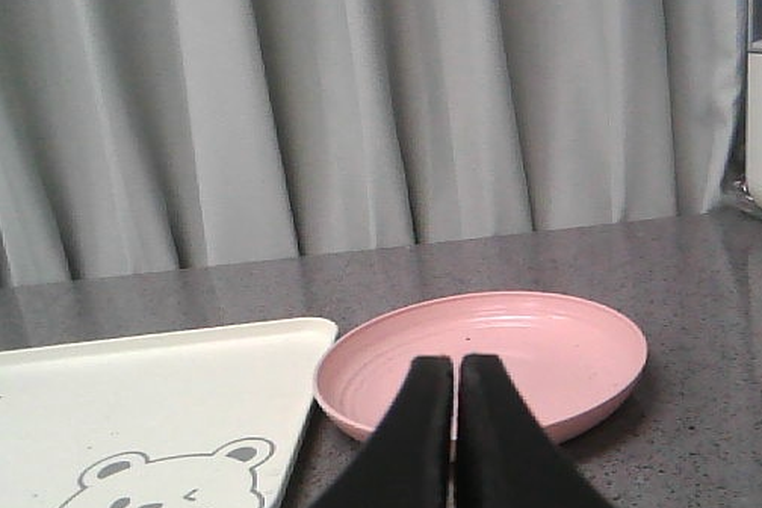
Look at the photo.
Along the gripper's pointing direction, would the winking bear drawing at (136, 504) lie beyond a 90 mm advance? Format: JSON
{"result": true}
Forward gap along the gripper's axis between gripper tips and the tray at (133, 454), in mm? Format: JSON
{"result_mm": 253}
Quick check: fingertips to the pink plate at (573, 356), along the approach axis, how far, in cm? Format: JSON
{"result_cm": 31.6}
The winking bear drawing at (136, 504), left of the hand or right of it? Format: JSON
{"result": "left"}
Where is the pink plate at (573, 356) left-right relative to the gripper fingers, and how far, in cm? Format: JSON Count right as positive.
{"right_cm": 7.7}
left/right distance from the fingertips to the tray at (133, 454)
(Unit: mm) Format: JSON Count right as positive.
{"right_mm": -181}
